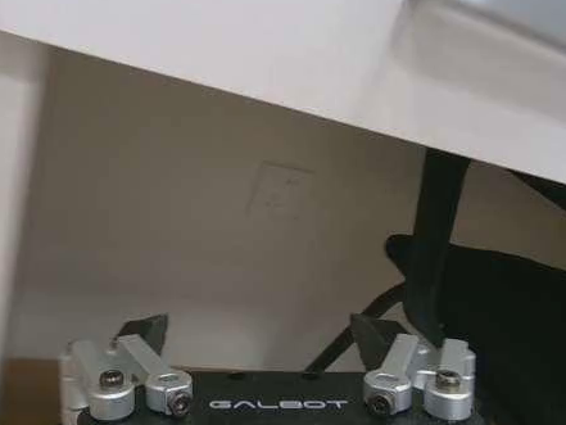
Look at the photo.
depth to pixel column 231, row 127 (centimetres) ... 71.0
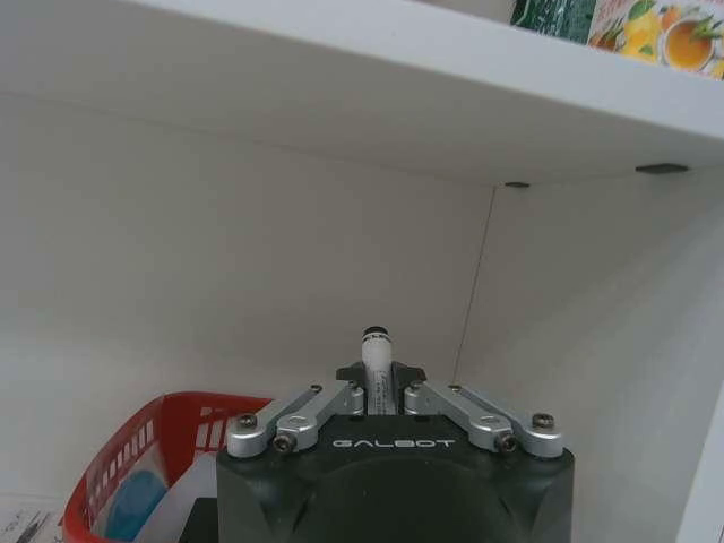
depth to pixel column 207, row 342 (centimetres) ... 37.1
